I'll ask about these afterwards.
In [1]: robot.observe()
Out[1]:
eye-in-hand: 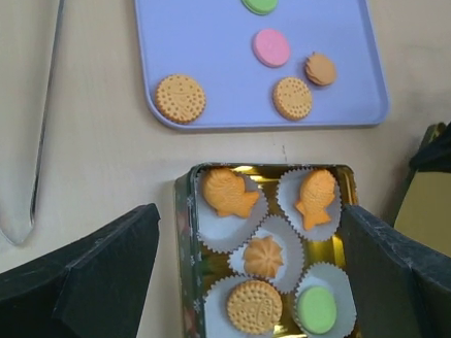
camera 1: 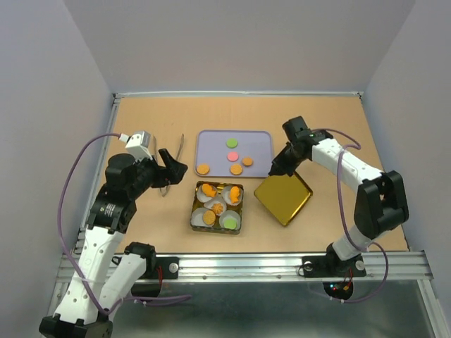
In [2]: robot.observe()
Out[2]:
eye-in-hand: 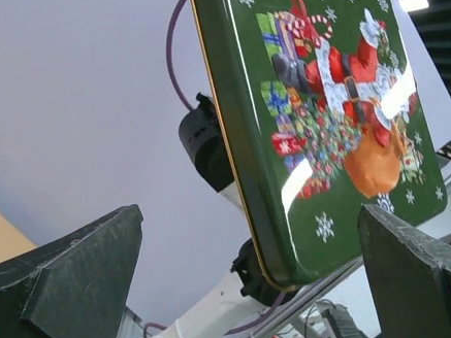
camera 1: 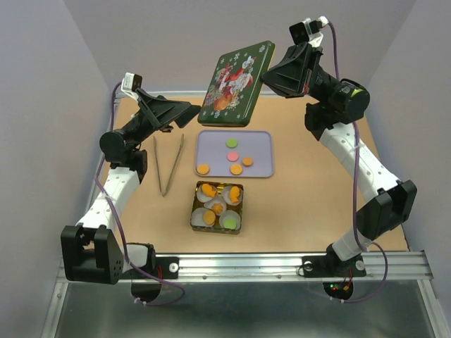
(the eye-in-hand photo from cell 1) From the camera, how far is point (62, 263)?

About 9.4 centimeters.

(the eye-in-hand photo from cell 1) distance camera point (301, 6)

Its depth is about 48.3 centimeters.

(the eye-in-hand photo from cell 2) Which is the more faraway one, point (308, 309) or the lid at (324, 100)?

Point (308, 309) lies farther out.

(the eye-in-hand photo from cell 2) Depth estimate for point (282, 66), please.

18.1 centimeters or so.

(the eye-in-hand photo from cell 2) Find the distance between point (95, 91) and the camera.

That's 83.0 centimeters.

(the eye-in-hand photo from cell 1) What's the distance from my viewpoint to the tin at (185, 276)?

Its depth is about 34.1 centimeters.

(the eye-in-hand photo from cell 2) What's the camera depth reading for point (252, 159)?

It's roughly 16.4 centimeters from the lens.

